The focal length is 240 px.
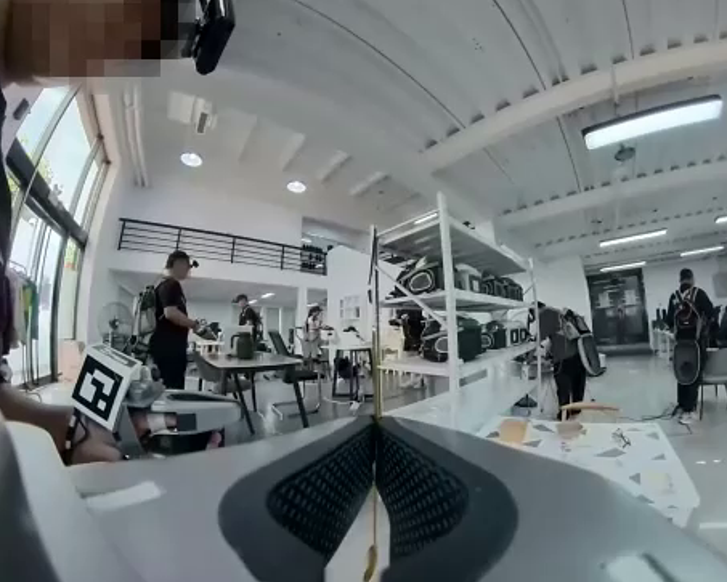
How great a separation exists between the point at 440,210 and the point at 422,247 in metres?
0.499

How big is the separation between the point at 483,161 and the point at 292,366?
2604mm

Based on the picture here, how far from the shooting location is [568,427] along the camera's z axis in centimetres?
71.2

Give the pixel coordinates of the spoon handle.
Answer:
[377,395]

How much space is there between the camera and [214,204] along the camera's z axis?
231.26 inches

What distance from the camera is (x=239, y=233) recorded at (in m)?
6.319

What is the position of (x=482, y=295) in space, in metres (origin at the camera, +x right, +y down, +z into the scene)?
(0.737, 0.027, 1.400)

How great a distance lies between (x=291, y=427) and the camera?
2.204 metres

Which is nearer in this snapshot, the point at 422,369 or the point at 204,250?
the point at 422,369

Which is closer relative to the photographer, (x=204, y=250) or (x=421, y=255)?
(x=421, y=255)

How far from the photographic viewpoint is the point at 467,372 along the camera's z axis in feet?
3.884

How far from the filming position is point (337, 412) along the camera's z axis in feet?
8.758

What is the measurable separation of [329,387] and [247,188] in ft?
18.920

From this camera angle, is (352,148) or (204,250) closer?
(352,148)

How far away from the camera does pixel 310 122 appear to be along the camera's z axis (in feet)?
4.929

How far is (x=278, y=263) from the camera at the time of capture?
698.8cm

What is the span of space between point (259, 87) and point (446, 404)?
253.9 centimetres

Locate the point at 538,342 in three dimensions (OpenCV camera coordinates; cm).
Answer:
(189.2, 55.1, 221.5)
